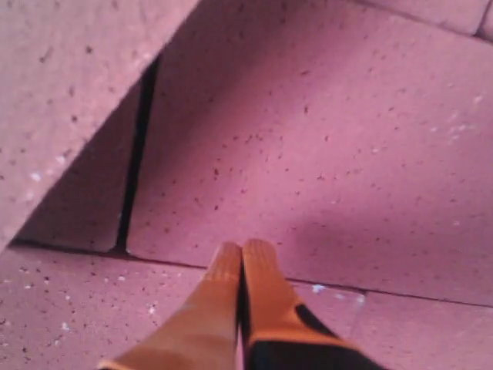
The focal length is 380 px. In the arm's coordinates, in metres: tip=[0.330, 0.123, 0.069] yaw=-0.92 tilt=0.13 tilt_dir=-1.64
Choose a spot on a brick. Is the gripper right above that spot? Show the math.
Brick: at (327, 132)
Where the gripper would land: (234, 207)
Error right in the picture ≈ 0.036 m
Error up in the picture ≈ 0.031 m
Picture right, in the arm's axes = (cos(yaw), sin(yaw)) = (cos(-0.92), sin(-0.92)) = (0.606, -0.796)
Picture up, in the arm's axes = (-sin(yaw), cos(yaw)) = (0.796, 0.606)
Move = error right * picture right + error up * picture up = 0.036 * (0.606, -0.796) + 0.031 * (0.796, 0.606) = (0.046, -0.010) m
Target = tip + move = (0.330, 0.123) + (0.046, -0.010) = (0.376, 0.113) m
Distance to move = sqrt(0.046^2 + (-0.010)^2) = 0.047 m
Lined up (within 0.02 m)? 0.047 >= 0.02, so no
